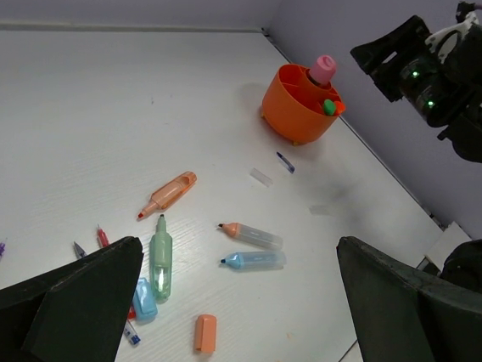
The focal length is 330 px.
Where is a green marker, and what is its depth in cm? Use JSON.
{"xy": [161, 241], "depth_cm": 41.4}
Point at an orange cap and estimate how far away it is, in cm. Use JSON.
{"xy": [207, 322], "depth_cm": 38.4}
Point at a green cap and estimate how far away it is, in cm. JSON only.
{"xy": [329, 108], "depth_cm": 59.8}
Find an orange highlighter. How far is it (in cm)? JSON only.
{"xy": [175, 189], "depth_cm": 47.0}
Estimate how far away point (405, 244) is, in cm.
65.8
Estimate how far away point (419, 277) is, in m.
0.096
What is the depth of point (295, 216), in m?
0.564
